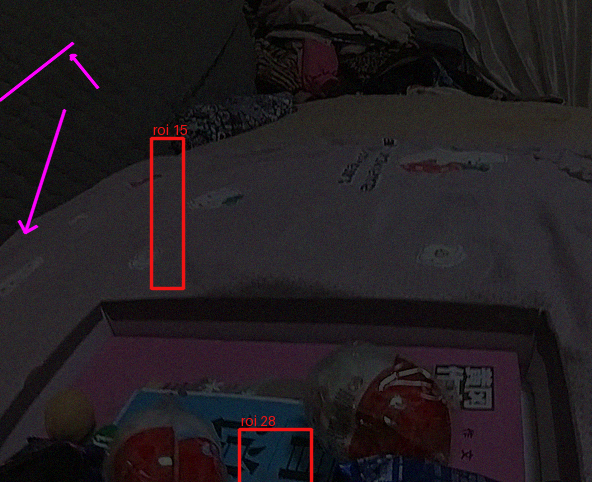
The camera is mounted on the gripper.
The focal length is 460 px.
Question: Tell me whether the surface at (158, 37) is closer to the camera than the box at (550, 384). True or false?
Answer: false

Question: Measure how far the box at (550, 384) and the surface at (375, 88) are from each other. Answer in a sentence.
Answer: I'd say 1604mm.

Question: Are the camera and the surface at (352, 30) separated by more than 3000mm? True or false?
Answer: false

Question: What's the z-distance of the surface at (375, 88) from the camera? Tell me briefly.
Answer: Estimated at 1645mm.

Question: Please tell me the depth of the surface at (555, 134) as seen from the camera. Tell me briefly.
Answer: Maybe 800mm.

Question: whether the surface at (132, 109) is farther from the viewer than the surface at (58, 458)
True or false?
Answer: true

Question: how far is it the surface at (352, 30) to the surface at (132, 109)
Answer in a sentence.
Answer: The distance is about 1018mm.

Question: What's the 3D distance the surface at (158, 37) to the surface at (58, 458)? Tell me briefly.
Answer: Looks like 1235mm.

